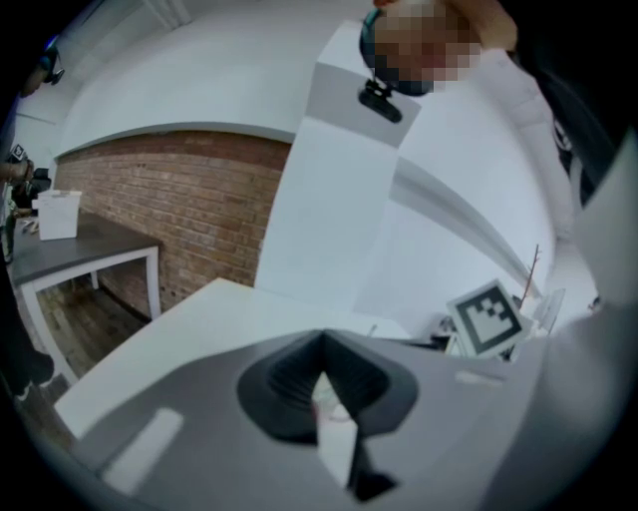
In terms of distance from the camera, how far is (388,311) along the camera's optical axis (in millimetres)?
848

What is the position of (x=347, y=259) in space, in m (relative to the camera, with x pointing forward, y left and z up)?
(0.569, -0.103, -0.020)

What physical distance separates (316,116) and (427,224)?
801 millimetres

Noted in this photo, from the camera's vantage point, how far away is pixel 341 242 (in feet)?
1.818

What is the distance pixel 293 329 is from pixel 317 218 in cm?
37.9

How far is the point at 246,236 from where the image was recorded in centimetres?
70.2

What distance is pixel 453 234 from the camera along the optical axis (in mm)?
809

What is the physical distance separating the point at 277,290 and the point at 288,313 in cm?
11.9

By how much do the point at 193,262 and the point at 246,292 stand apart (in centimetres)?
48.3

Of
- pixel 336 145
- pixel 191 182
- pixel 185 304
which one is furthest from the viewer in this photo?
pixel 191 182

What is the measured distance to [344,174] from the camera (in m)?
0.511

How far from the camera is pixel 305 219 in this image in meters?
0.528

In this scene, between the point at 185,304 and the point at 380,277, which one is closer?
the point at 185,304

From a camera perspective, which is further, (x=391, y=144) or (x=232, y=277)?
(x=232, y=277)

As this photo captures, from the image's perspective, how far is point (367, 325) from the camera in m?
0.550

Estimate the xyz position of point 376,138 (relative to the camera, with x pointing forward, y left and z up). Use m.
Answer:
(0.491, -0.222, 0.466)

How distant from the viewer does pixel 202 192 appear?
2.086 feet

